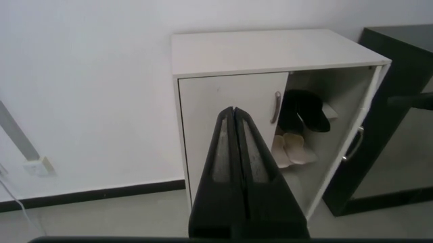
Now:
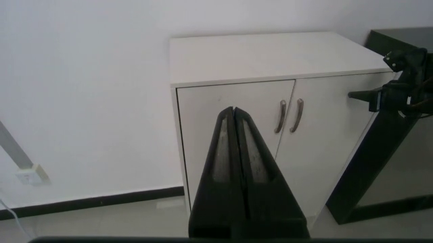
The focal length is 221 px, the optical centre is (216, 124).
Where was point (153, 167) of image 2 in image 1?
[155, 160]
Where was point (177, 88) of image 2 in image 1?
[179, 79]
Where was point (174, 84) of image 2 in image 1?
[176, 74]
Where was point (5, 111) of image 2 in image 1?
[14, 104]
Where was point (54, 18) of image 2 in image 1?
[63, 15]
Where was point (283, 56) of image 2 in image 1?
[279, 51]
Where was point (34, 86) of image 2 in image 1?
[42, 80]
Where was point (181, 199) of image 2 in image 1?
[182, 193]
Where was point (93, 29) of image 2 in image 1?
[100, 25]
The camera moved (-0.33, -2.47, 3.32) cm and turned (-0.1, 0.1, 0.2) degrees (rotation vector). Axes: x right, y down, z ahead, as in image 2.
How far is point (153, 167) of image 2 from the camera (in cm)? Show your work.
Same point in image 1: (155, 160)
Lens distortion: small
Corrected for the turn = (155, 160) rotated by (0.1, -0.1, -0.2) degrees = (155, 160)
Disparity in y = 160 - 167 = -7 px, too small to triangulate
Depth ≈ 96.0 cm
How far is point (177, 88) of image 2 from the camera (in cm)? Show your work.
Same point in image 1: (179, 79)
Lens distortion: small
Corrected for the turn = (179, 79) rotated by (0.1, -0.1, -0.2) degrees = (178, 79)
Disparity in y = 79 - 88 = -9 px, too small to triangulate
Depth ≈ 40.5 cm
